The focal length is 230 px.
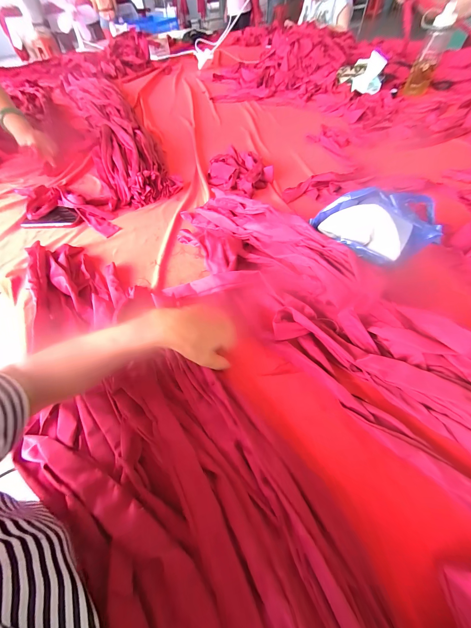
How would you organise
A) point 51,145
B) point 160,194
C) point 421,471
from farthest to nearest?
1. point 51,145
2. point 160,194
3. point 421,471

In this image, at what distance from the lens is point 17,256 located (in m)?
0.522

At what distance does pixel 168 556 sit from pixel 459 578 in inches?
11.40

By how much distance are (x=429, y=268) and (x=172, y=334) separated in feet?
1.767

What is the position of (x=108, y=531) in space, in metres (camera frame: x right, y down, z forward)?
(-0.142, 0.242, 0.253)

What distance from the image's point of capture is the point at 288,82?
1204 millimetres

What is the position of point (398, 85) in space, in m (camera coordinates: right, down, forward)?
(0.806, -1.131, 1.123)

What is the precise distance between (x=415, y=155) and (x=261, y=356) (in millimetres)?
912

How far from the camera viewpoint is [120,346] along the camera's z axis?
0.279 metres

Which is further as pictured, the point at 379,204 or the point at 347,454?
the point at 379,204

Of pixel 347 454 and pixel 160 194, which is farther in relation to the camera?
pixel 160 194

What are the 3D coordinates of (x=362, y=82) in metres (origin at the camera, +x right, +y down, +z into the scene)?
(0.614, -1.118, 1.095)

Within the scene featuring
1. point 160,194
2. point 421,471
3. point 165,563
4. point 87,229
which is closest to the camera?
point 165,563

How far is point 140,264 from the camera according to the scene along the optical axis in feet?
1.691

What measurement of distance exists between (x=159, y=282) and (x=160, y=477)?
33.9 cm

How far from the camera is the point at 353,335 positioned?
1.221 ft

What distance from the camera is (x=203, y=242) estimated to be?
18.97 inches

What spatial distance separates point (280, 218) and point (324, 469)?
1.482 ft

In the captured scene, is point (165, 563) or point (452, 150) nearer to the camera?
point (165, 563)

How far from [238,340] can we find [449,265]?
1.554ft

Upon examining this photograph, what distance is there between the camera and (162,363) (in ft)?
1.137

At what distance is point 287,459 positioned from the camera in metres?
0.288

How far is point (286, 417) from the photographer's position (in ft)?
1.074
